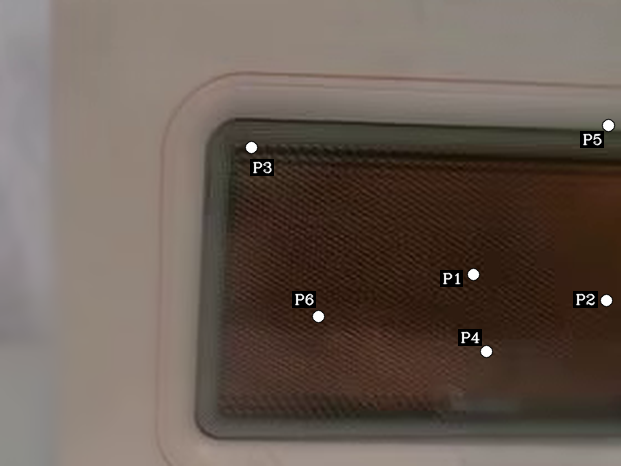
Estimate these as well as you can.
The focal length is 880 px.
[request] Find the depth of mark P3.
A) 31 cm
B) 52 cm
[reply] A)
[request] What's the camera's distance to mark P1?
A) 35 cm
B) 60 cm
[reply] A)
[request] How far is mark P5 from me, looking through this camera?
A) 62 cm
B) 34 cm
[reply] B)
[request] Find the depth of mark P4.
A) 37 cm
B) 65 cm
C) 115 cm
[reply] A)
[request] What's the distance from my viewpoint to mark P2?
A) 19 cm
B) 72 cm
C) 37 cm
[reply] C)
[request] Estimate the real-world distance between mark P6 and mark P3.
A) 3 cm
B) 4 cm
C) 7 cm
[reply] C)
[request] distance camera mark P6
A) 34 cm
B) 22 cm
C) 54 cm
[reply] A)
